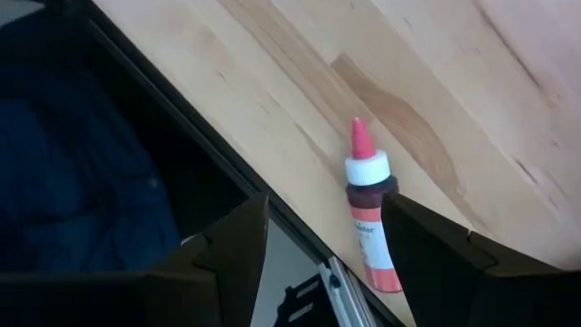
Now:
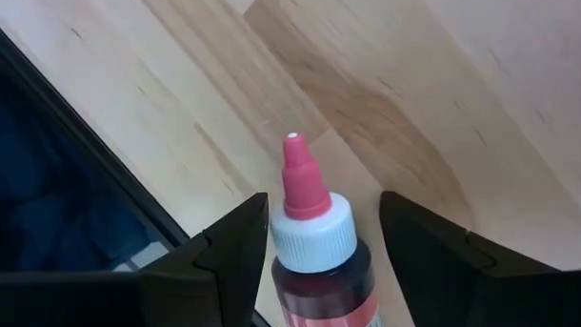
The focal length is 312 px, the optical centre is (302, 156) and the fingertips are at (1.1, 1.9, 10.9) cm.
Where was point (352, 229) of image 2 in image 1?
[387, 164]
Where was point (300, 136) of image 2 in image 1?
[360, 120]
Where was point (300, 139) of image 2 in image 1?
[360, 122]
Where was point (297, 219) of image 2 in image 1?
[359, 160]
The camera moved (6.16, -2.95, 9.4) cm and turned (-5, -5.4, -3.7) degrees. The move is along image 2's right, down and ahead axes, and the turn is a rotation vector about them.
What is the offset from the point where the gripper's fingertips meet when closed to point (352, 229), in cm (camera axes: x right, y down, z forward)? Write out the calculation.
Match in image 1: (387, 164)
Lens distortion: small
Corrected for the turn = (387, 164) rotated by (5, 5.4, 3.7) degrees = (420, 143)
Shift in y = 143 − 229 = -86 px
Pixels from centre = 143 − 156 = -13 px
Depth = (focal length × move down − pixels from centre × move ahead) ÷ shift = (312 × (-2.95) − (-13) × 9.4) ÷ (-86) = (-920.4 − (-122.2)) ÷ (-86) = -798.2 ÷ (-86) = 9.3 cm
Right of the camera = (x − centre x) × depth ÷ focal length = (352 − 302) × 9.3 ÷ 312 = 1.5 cm
Down from the camera = (y − centre y) × depth ÷ focal length = (229 − 156) × 9.3 ÷ 312 = 2.2 cm
Offset = (right, down, depth) − fingertips = (1.5, 2.2, 9.3) − (1.1, 1.9, 10.9) = (0.4, 0.3, -1.6) cm
Between the fingers? yes
